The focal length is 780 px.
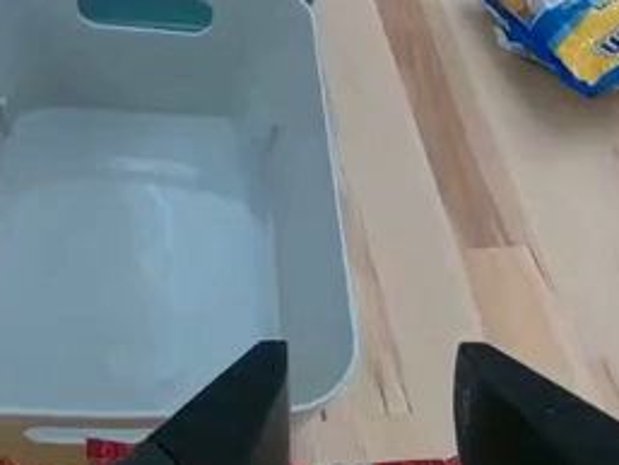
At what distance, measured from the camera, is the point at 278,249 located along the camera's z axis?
34.4cm

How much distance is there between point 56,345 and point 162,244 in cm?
6.5

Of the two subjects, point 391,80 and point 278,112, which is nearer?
point 278,112

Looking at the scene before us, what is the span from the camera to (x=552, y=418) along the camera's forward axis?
0.262 ft

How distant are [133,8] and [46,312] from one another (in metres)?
0.14

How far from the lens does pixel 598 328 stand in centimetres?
36.4

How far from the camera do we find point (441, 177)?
0.40m

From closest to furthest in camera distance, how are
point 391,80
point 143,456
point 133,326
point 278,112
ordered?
1. point 143,456
2. point 133,326
3. point 278,112
4. point 391,80

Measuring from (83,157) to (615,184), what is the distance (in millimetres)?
277

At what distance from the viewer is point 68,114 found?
0.37 metres

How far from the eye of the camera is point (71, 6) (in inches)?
12.92

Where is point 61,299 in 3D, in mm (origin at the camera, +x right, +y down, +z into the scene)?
(-101, 28, 317)

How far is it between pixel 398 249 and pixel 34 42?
18.7cm

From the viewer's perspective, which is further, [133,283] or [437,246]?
[437,246]

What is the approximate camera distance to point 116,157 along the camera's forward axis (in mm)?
363

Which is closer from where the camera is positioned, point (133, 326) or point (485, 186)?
point (133, 326)

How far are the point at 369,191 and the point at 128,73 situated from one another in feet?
0.42

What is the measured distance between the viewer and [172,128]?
0.38 meters

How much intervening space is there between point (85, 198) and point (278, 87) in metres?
0.10

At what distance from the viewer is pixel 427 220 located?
0.38m

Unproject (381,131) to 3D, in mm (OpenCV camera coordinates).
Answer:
(38, -53, 412)

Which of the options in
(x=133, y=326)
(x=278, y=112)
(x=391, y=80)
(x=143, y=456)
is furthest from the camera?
(x=391, y=80)

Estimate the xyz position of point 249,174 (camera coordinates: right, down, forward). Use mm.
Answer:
(-29, -27, 371)
